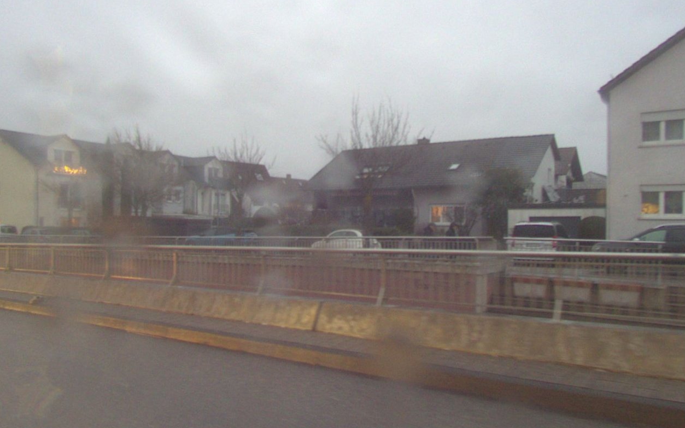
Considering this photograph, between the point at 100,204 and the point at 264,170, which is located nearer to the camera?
the point at 264,170

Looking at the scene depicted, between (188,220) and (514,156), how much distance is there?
951 inches

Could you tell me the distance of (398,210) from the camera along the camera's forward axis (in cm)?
3713

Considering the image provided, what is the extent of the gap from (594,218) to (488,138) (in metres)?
16.2

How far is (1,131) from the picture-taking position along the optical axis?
44076 millimetres

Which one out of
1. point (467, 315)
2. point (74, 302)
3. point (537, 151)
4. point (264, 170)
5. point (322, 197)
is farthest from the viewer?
point (322, 197)

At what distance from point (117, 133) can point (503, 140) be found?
1198 inches

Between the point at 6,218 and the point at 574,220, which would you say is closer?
the point at 574,220

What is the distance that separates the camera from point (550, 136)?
39013 millimetres

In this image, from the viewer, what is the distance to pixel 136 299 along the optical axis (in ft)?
29.6

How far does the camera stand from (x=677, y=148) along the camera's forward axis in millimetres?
21609

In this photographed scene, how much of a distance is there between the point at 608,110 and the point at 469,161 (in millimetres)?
15770

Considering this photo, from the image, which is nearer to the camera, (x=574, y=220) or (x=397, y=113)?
(x=397, y=113)

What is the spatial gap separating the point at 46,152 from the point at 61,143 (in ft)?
5.16

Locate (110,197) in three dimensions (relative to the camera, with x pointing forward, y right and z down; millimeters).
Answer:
(41332, -18063, -1272)

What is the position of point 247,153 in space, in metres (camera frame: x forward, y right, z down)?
(22.03, -3.89, -2.38)

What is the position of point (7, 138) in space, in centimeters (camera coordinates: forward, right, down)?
(4367, -2780, -609)

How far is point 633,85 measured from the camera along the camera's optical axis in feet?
73.6

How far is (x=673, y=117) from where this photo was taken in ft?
71.5

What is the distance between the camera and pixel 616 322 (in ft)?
42.1

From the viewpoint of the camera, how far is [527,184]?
31.6m

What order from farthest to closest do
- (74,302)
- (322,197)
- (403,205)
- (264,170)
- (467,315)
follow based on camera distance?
(322,197), (403,205), (264,170), (467,315), (74,302)

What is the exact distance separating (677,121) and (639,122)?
4.03 ft
